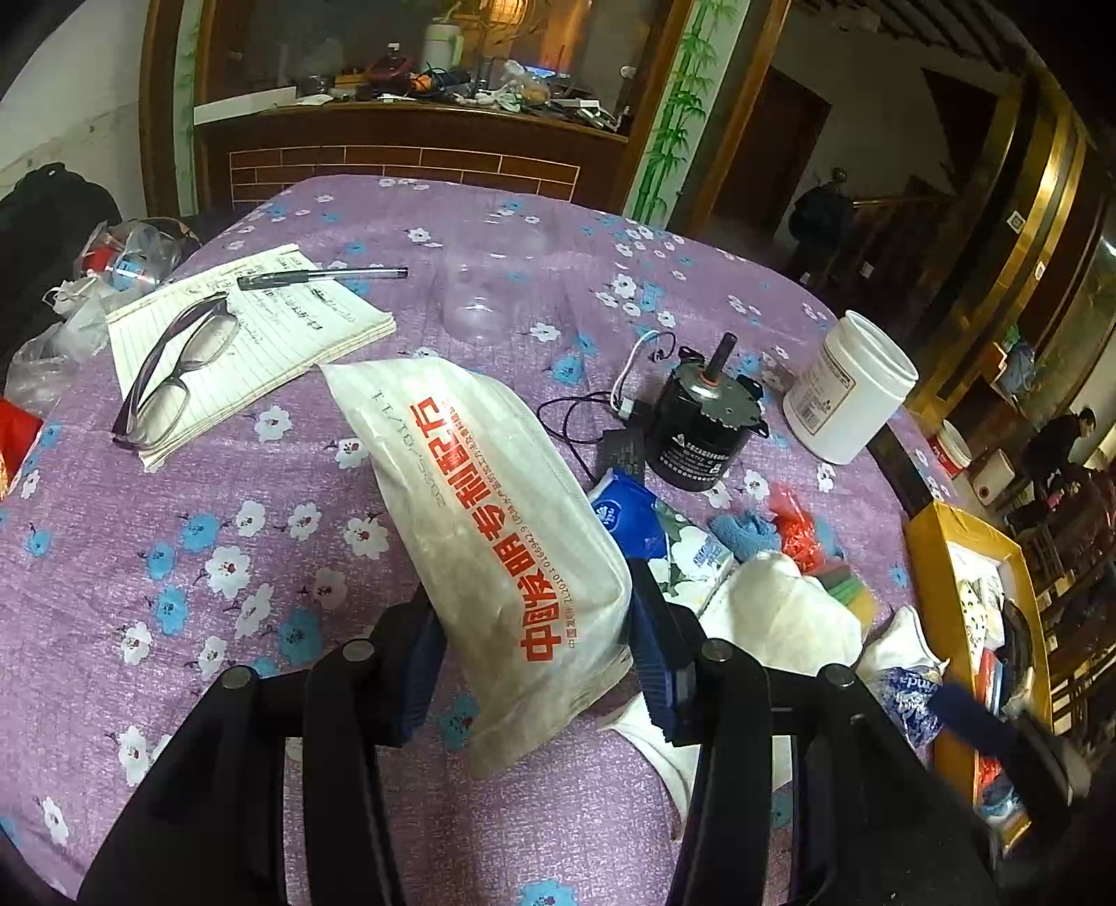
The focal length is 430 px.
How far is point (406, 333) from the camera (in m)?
0.278
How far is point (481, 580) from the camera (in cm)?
9.8
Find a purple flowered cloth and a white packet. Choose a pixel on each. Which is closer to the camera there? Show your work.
Purple flowered cloth: pixel (261, 548), depth ≈ 16.3 cm
White packet: pixel (506, 539), depth ≈ 10.2 cm
Comparison: 10.2 < 16.3
Answer: white packet
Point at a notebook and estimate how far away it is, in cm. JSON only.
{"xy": [292, 328], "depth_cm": 25.1}
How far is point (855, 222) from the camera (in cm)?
213.1
